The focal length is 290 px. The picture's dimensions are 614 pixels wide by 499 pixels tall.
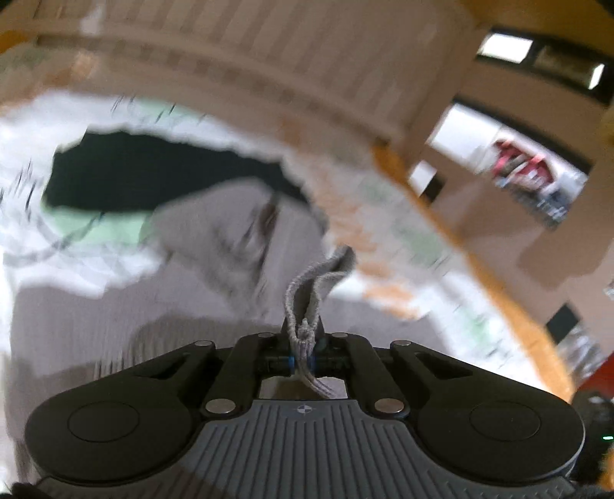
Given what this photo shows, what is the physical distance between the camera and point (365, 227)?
0.58m

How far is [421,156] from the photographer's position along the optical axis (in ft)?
3.72

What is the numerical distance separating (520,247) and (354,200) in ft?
1.84

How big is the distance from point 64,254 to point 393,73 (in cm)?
131.2

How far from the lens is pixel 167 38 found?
71.0 centimetres

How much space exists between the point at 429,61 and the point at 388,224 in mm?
982

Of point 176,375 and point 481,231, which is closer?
point 176,375

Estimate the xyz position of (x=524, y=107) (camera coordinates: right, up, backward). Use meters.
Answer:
(0.790, 0.534, -0.681)

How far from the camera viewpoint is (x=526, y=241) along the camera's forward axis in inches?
26.85

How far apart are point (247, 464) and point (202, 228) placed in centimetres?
25.5

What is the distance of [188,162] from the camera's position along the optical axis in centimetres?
41.5

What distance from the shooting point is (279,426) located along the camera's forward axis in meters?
0.05

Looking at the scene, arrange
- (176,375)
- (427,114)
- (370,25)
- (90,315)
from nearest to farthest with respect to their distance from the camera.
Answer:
(176,375)
(90,315)
(370,25)
(427,114)

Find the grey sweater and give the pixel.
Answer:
(307, 292)

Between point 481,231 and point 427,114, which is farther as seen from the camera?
point 427,114

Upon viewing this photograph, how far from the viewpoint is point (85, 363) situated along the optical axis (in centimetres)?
14.3

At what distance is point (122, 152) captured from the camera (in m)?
0.35

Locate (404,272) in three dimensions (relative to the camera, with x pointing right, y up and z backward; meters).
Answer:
(0.185, -0.029, -0.500)
